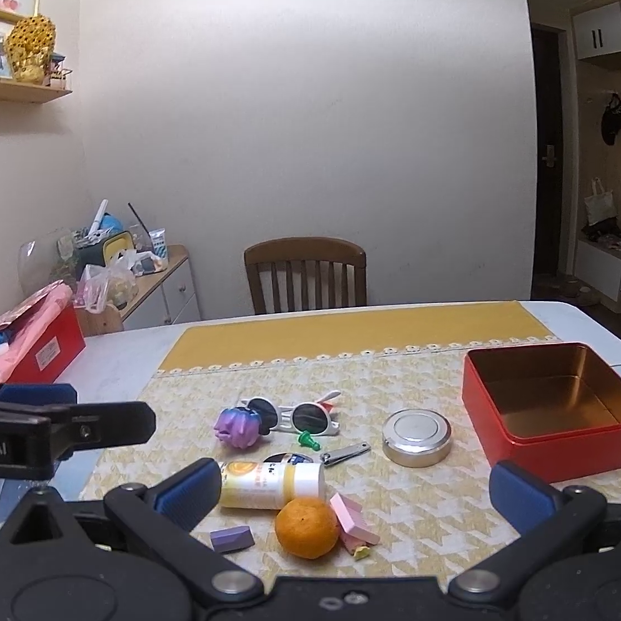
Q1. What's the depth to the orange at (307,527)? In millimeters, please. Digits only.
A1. 307

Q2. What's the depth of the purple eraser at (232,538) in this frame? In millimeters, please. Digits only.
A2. 329

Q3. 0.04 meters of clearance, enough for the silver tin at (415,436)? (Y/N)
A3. N

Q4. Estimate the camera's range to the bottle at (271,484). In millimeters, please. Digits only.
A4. 359

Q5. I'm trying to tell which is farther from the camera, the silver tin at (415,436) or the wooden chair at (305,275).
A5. wooden chair

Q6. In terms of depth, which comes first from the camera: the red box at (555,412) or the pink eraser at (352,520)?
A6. pink eraser

